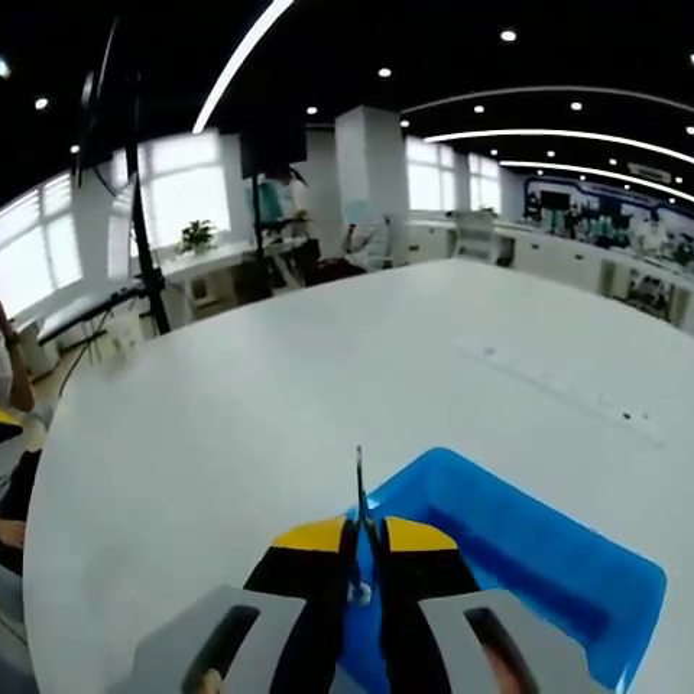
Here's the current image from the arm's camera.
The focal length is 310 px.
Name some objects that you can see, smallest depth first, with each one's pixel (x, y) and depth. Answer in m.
- black monitor: [265, 148], 1.315 m
- white cabinet: [577, 265], 1.805 m
- green potted plant: [197, 236], 2.405 m
- white chair: [477, 240], 2.451 m
- white cabinet: [424, 242], 2.984 m
- black monitor: [550, 200], 3.733 m

